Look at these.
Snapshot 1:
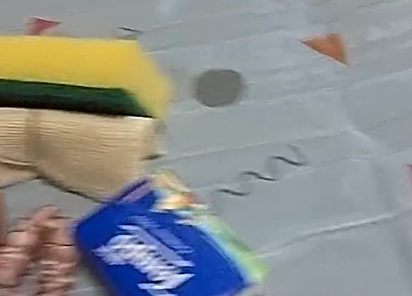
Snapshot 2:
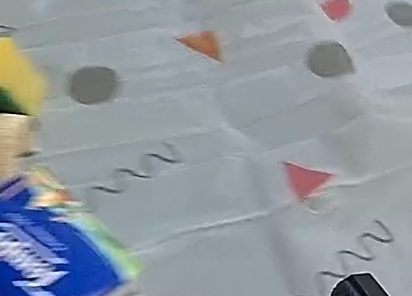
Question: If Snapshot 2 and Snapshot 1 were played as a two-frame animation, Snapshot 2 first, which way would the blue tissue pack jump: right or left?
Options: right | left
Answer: right

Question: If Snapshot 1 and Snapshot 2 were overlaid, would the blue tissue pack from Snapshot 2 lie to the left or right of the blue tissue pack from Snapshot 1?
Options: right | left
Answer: left

